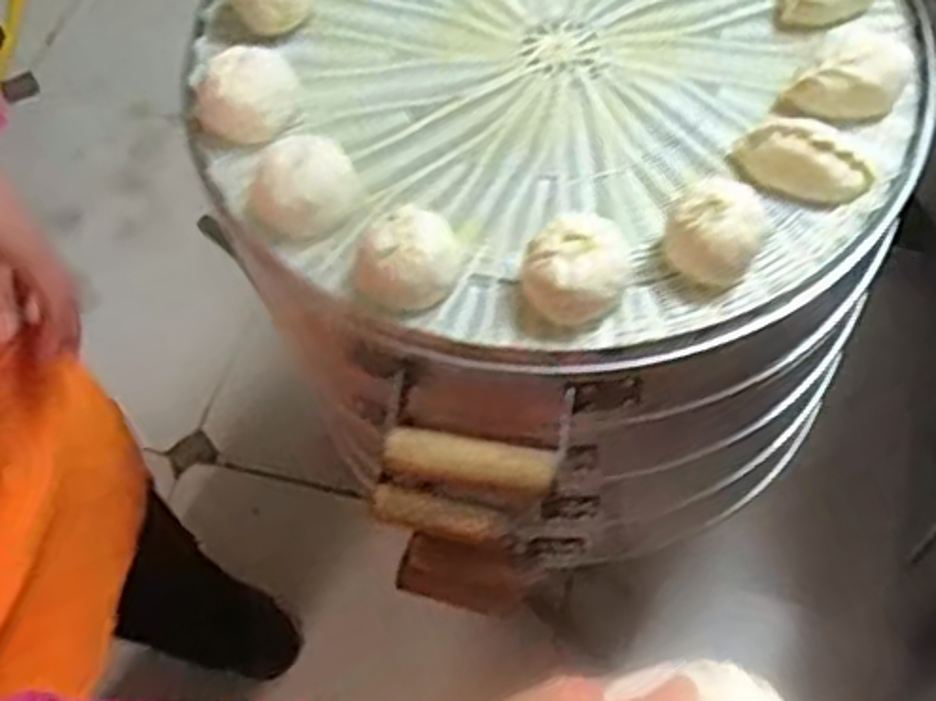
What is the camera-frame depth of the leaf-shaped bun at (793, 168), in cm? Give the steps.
Edge pixels: (738, 141), (872, 187)
Actual span parallel to the image plane ≈ 9.7 cm
Apparent span = √((872 - 738)² + (187 - 141)²) = 142 px
Focal length ≈ 1060 px
Depth = focal length × actual span / apparent span = 1060 × 9.7 / 142 = 72.4 cm
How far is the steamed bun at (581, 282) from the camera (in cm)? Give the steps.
Edge pixels: (574, 213), (574, 335)
Actual span parallel to the image plane ≈ 7.9 cm
Apparent span = 335 - 213 = 122 px
Depth = focal length × actual span / apparent span = 1060 × 7.9 / 122 = 68.6 cm
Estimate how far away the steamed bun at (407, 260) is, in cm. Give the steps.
Edge pixels: (352, 261), (464, 260)
Actual span parallel to the image plane ≈ 7.4 cm
Apparent span = √((464 - 352)² + (261 - 260)²) = 112 px
Depth = focal length × actual span / apparent span = 1060 × 7.4 / 112 = 70.0 cm
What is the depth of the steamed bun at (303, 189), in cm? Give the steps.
Edge pixels: (246, 193), (361, 192)
Actual span parallel to the image plane ≈ 7.9 cm
Apparent span = √((361 - 246)² + (193 - 192)²) = 115 px
Depth = focal length × actual span / apparent span = 1060 × 7.9 / 115 = 72.8 cm
